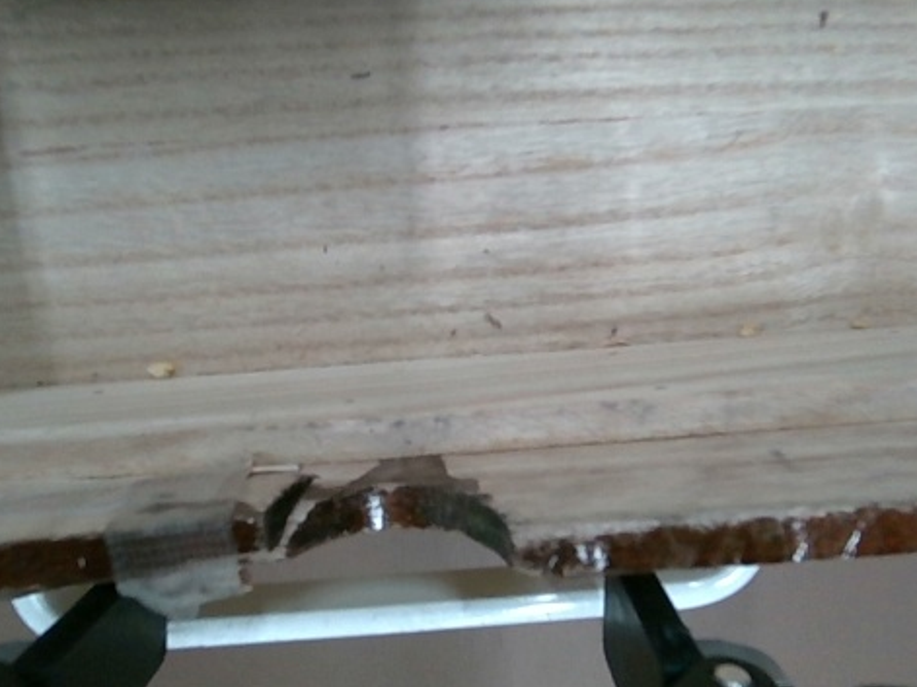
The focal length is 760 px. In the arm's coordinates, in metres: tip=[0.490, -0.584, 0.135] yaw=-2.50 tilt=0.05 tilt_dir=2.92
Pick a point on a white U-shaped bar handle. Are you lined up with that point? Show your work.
White U-shaped bar handle: pixel (386, 604)
Where the gripper would land: (388, 508)
Gap right in the picture ≈ 0.000 m
Gap up in the picture ≈ -0.008 m
Picture right, in the arm's axes = (cos(yaw), sin(yaw)) = (cos(-2.50), sin(-2.50)) = (-0.801, -0.598)
Picture up, in the arm's axes = (-sin(yaw), cos(yaw)) = (0.598, -0.801)
Move = gap right × picture right + gap up × picture up = 0.000 × (-0.801, -0.598) + (-0.008) × (0.598, -0.801) = (-0.005, 0.006) m
Target = tip + move = (0.490, -0.584) + (-0.005, 0.006) = (0.485, -0.578) m
Distance to move = √((-0.005)² + 0.006²) = 0.008 m
Lined up (within 0.02 m)? 0.008 < 0.02, so yes
